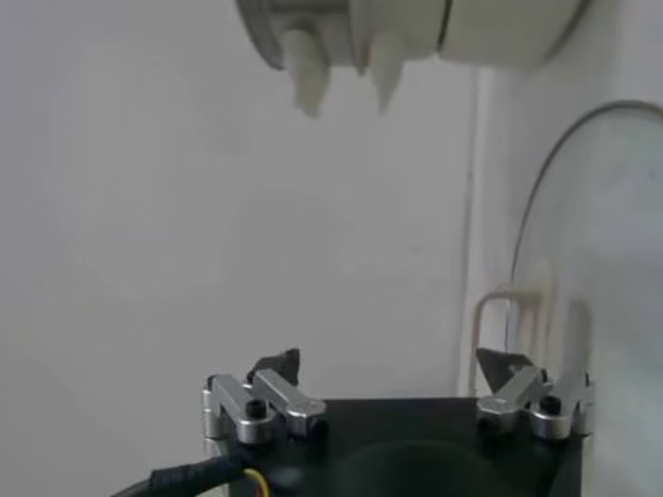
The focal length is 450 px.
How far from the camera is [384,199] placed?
2.131 feet

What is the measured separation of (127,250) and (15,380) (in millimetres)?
298

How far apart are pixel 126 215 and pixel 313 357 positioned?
363mm

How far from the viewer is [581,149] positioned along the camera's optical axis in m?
0.27

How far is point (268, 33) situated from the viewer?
303 millimetres

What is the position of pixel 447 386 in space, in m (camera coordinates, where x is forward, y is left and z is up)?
(0.656, -0.176, -0.209)

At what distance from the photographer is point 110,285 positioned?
72.4 cm

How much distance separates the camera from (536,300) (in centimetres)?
32.3

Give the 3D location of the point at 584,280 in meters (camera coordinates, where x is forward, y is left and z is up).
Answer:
(0.250, -0.149, -0.019)

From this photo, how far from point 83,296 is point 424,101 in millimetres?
609

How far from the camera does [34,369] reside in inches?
29.79

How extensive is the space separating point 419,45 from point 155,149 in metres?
0.51

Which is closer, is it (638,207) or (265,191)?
(638,207)

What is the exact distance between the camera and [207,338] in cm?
70.6

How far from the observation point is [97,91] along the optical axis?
2.302ft

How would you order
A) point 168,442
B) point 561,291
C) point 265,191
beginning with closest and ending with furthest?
point 561,291
point 265,191
point 168,442

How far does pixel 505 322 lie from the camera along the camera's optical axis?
1.323ft

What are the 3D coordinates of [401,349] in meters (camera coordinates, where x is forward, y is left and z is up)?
(0.662, -0.107, -0.152)

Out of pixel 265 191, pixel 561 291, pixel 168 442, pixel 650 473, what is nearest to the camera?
pixel 650 473

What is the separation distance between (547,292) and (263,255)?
456 millimetres

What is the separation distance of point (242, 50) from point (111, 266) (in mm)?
388

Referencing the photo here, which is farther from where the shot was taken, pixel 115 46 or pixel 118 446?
pixel 118 446

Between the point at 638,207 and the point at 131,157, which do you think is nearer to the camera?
the point at 638,207
